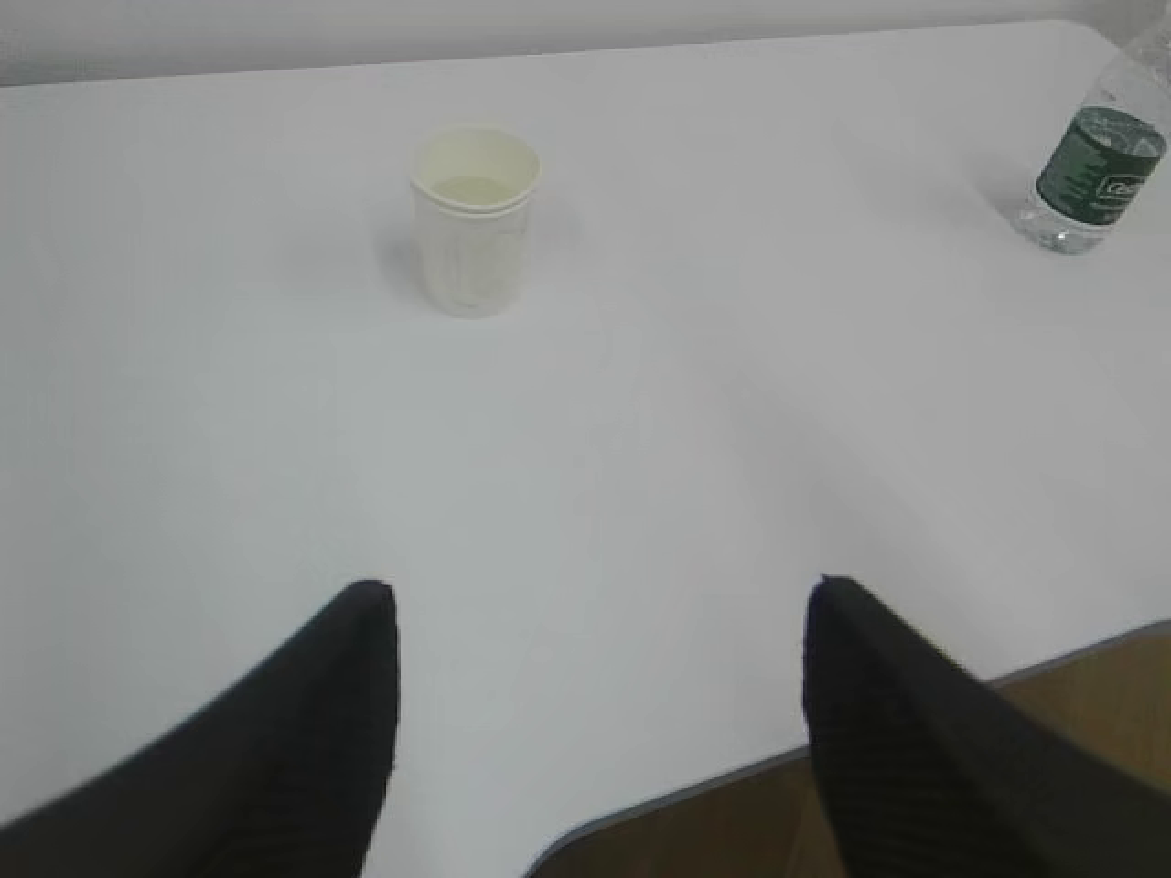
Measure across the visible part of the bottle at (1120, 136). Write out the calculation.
Real size: about 5.5 cm
Edge pixels: (1080, 111), (1158, 159)
Size in the image = sqrt((1158 - 1080)^2 + (159 - 111)^2) = 92 px
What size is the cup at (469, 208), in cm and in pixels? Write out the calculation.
Real size: about 10.1 cm
Edge pixels: (452, 313), (483, 127)
Size in the image = sqrt((483 - 452)^2 + (313 - 127)^2) = 189 px
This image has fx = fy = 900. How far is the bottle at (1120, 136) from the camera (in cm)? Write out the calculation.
Distance from the camera = focal length * real size / size in the image = 900 * 5.5 / 92 = 53.8 cm
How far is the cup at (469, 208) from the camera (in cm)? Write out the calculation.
Distance from the camera = focal length * real size / size in the image = 900 * 10.1 / 189 = 48.1 cm
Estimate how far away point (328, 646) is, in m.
0.098
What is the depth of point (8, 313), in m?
0.470
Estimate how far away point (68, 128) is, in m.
0.579
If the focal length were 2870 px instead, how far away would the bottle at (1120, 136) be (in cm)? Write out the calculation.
Distance from the camera = focal length * real size / size in the image = 2870 * 5.5 / 92 = 171.6 cm
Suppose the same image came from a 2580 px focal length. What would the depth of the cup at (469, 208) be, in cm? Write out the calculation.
Distance from the camera = focal length * real size / size in the image = 2580 * 10.1 / 189 = 137.9 cm
